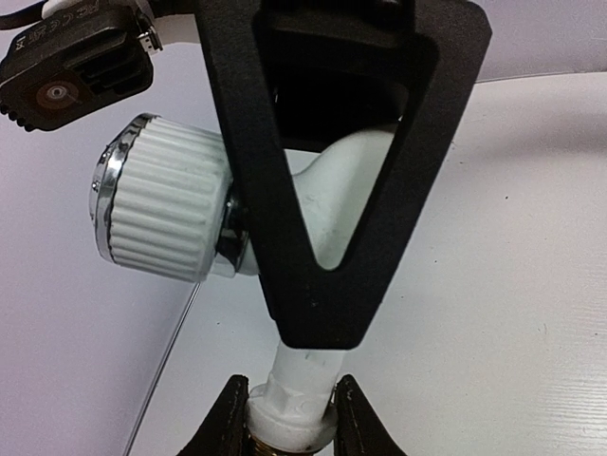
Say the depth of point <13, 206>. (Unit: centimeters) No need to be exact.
approximately 39 centimetres
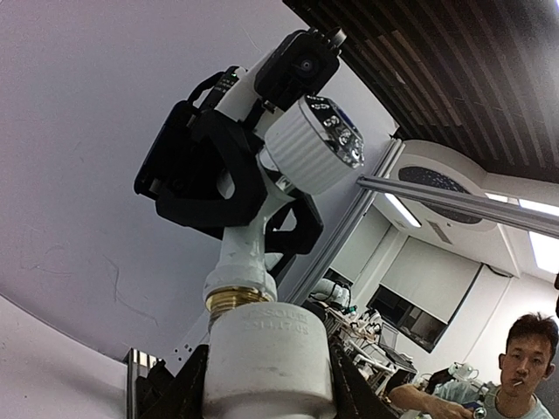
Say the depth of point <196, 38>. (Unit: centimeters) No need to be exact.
approximately 57 centimetres
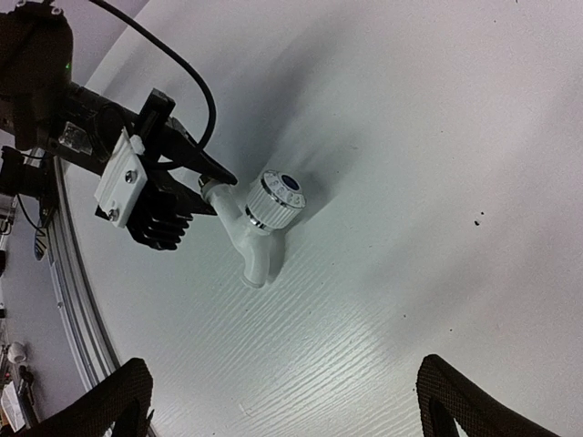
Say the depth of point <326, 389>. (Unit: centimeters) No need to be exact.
approximately 22 centimetres
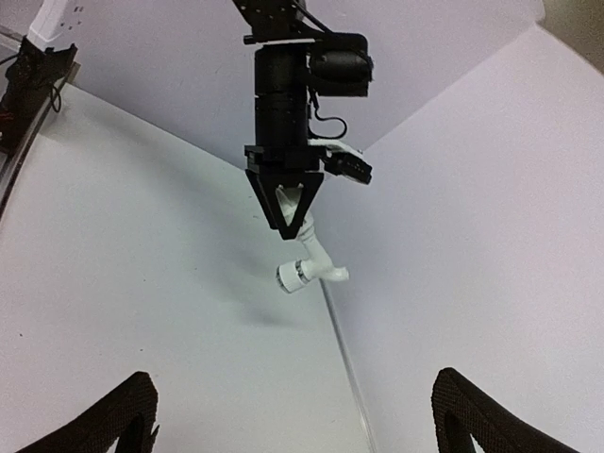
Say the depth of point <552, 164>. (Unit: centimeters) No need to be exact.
approximately 56 centimetres
